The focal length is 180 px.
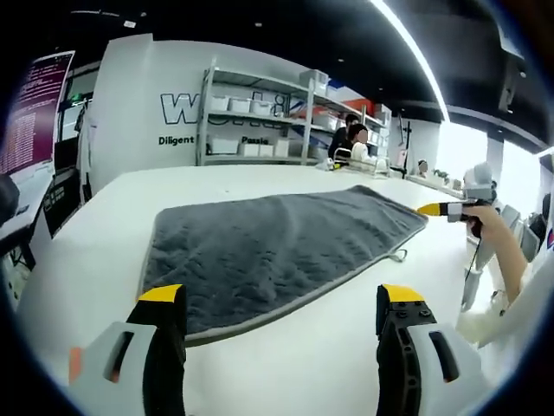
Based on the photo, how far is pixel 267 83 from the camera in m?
2.239

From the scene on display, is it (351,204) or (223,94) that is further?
(223,94)

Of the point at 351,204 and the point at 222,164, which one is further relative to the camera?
the point at 222,164

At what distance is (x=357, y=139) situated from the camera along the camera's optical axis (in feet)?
6.475

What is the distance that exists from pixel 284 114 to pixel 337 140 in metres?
1.062

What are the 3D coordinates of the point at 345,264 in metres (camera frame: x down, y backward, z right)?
(0.080, -0.236, 0.092)

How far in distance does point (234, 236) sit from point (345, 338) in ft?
0.712

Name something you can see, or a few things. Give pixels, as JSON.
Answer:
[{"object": "broad white tabletop", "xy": [104, 225]}]

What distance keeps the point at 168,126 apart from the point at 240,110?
1.049 meters

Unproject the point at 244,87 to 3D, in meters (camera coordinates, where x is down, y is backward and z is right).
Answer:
(-1.883, -2.407, -0.558)

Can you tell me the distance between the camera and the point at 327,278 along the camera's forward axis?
0.683 ft

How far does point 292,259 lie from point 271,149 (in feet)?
8.664

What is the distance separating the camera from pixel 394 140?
15.444ft

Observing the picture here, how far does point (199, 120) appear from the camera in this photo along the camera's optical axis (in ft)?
7.366

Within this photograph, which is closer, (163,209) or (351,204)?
(163,209)

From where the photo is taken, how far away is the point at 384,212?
460 mm

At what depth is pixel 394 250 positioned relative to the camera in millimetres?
287

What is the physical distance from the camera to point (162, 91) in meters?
1.761
